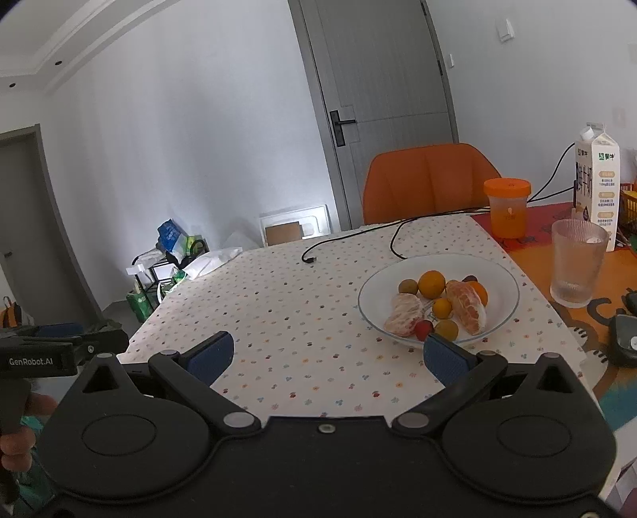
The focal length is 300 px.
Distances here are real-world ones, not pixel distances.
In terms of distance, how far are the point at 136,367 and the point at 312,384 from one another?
0.826 feet

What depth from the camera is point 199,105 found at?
5.468 ft

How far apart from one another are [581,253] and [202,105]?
2.10 metres

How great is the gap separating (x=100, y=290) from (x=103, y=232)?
66.7 centimetres

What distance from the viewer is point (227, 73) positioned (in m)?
1.58

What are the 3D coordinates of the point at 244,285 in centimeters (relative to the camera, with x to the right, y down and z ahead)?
(-16.7, 4.4, 58.1)

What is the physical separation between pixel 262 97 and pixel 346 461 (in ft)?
6.51

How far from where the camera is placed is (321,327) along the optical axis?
39.9 centimetres

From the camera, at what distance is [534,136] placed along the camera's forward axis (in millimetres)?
868

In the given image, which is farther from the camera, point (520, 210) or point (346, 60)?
point (346, 60)

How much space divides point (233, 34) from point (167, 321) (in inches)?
75.28

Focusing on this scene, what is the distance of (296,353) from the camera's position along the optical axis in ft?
1.18

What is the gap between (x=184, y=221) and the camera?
2.01m

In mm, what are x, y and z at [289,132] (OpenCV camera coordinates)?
(-241, -827, 1743)

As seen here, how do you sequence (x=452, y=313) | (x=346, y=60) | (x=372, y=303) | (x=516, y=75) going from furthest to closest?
(x=346, y=60) → (x=516, y=75) → (x=372, y=303) → (x=452, y=313)

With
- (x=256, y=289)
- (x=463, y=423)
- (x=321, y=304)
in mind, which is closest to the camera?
(x=463, y=423)

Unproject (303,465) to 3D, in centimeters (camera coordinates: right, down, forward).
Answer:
(-0.4, 3.6, 4.4)

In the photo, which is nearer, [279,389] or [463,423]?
[463,423]

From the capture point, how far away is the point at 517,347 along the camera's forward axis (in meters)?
0.27

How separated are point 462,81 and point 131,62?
2.32m

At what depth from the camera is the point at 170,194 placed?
6.338ft

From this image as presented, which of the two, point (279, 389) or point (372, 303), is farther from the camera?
point (372, 303)

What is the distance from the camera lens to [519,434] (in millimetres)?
44
